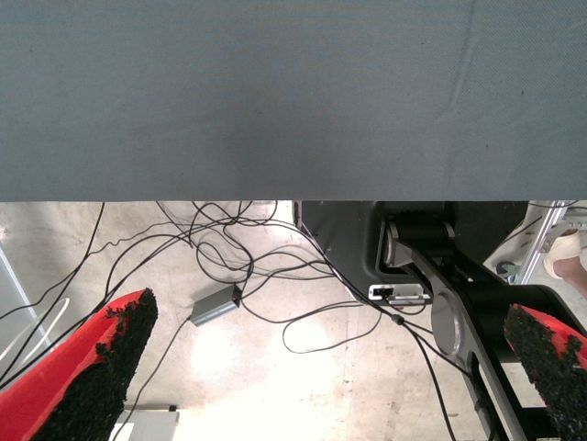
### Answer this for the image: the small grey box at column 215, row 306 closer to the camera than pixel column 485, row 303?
No

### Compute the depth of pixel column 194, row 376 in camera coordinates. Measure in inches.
69.9 in

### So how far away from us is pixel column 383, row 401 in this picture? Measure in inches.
77.5 in

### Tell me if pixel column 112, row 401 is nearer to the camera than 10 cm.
Yes

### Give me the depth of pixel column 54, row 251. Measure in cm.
132.4 cm

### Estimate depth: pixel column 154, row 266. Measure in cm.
138.7 cm

